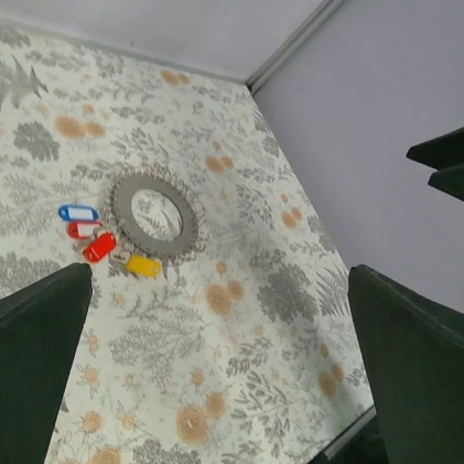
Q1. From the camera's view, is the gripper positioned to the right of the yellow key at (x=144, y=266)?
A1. Yes.

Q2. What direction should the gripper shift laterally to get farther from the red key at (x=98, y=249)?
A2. Right.

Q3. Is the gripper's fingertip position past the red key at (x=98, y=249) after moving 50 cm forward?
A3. Yes.

